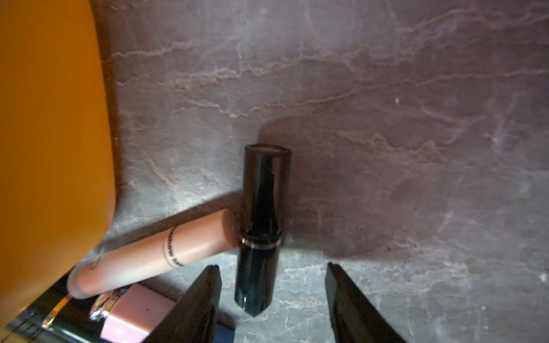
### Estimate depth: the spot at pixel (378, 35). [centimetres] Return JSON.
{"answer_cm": 7.8}

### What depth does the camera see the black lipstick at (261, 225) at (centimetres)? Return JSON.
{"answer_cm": 8.3}

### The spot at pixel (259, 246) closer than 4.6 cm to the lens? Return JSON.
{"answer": false}

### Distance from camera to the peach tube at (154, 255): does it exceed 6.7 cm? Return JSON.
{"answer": true}

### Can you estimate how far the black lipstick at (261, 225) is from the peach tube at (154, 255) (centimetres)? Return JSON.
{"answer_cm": 5.6}

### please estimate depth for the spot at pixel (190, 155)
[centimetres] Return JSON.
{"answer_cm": 9.6}

